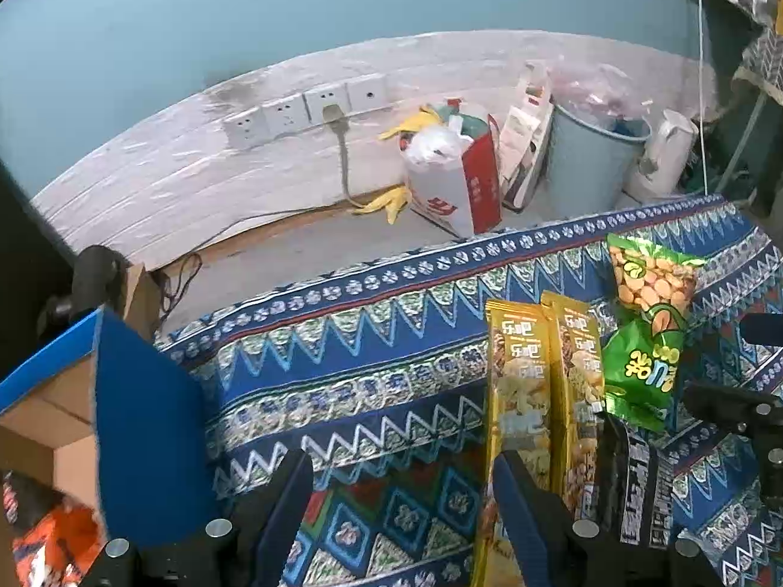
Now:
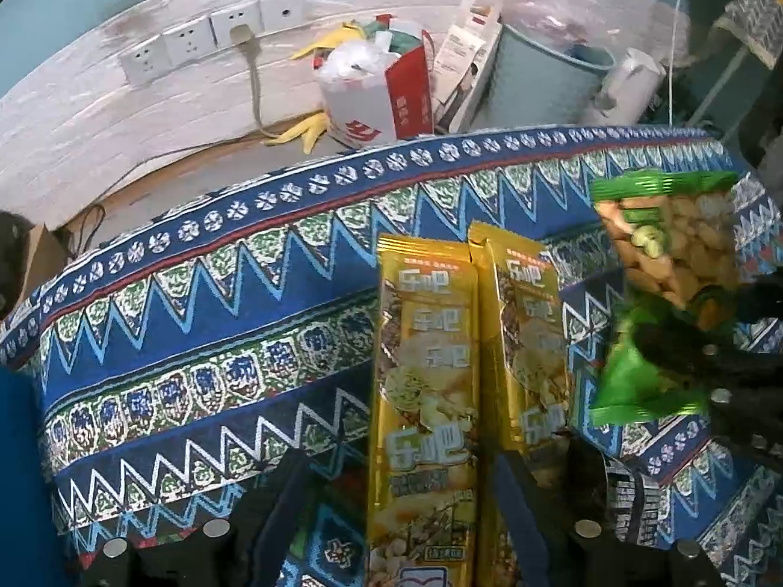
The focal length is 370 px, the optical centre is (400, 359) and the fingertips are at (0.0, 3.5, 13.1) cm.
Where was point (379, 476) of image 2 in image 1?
[495, 447]
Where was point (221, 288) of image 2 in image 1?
[380, 329]
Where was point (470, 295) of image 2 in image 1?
[544, 336]
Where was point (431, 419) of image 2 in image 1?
[523, 407]
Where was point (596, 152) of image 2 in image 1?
[627, 232]
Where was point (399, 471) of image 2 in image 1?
[506, 436]
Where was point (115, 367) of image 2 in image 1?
[298, 375]
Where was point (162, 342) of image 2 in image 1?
[335, 361]
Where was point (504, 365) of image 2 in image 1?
[563, 376]
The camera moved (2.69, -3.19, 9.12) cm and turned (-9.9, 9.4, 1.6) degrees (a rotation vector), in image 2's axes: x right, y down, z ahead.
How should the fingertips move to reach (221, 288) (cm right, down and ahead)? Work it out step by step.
In image 1: (380, 329)
Lens distortion: too large to triangulate
Depth ≈ 15.7 cm
Right of the camera ≈ -8.4 cm
Down from the camera ≈ -3.3 cm
From the fingertips = (right, down, depth) - fingertips = (-8.4, -3.3, 15.7) - (0.0, 3.5, 13.1) = (-8.4, -6.8, 2.6) cm
If I closed now, would that point be between the fingertips? no
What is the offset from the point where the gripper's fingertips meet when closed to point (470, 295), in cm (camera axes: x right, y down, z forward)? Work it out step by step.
In image 1: (544, 336)
Lens distortion: small
Corrected for the turn = (544, 336) rotated by (9.9, -9.4, -1.6) degrees = (479, 270)
Parallax in y = 270 - 295 = -25 px
Pixels from centre = 270 - 359 = -89 px
Depth = (focal length × move down - pixels from centre × move ahead) / parallax = (370 × (-3.19) - (-89) × 9.12) / (-25) = (-1180.3 - (-811.68)) / (-25) = -368.62 / (-25) = 14.7 cm
Right of the camera = (x - centre x) × depth / focal length = (470 - 400) × 14.7 / 370 = 2.8 cm
Down from the camera = (y - centre y) × depth / focal length = (295 - 359) × 14.7 / 370 = -2.5 cm
From the fingertips = (right, down, depth) - fingertips = (2.8, -2.5, 14.7) - (0.0, 3.5, 13.1) = (2.8, -6.0, 1.6) cm
If I closed now, would that point be between the fingertips? no
